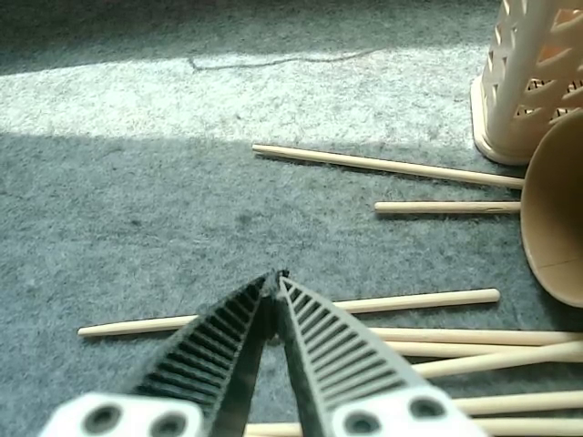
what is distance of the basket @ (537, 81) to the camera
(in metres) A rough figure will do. Approx. 0.18 metres
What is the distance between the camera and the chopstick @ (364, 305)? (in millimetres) Approx. 182 millimetres
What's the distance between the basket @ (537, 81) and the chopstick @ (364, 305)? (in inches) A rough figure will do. Approx. 5 inches
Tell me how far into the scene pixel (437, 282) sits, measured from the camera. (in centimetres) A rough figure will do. Approx. 19 centimetres
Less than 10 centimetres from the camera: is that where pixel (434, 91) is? No
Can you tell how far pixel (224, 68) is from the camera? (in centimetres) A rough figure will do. Approx. 30 centimetres
